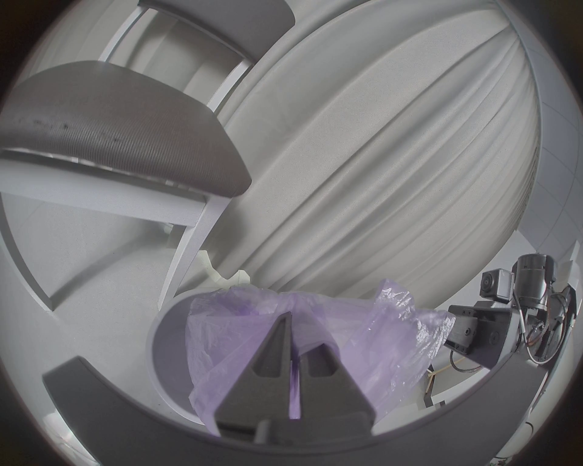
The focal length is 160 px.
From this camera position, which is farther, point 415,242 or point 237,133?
point 415,242

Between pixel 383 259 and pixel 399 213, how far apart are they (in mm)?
263

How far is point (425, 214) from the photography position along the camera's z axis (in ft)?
1.678

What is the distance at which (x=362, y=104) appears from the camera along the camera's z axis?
0.281m

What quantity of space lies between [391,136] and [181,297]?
59.9cm

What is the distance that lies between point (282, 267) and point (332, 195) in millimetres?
282

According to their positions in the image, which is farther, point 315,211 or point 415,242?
point 415,242

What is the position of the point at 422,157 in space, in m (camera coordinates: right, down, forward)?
(0.356, -0.205, 0.320)

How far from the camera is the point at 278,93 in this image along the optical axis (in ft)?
0.808

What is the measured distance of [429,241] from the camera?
2.005 ft

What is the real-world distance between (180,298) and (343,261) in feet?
1.939

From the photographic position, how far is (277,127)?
31.3 cm

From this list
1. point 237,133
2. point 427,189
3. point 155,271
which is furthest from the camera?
point 427,189

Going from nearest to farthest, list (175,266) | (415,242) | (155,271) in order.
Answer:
(175,266), (155,271), (415,242)

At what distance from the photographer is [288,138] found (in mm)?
352

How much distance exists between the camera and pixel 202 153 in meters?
0.128

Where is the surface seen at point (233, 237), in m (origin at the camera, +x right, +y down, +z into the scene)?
(-0.178, 0.010, 0.476)

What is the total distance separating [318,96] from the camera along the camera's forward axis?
0.926 ft

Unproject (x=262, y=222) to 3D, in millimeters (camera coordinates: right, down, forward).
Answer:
(-78, -31, 429)

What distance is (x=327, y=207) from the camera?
0.450 m

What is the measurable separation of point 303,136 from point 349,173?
16.8 cm

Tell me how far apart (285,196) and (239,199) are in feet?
0.514
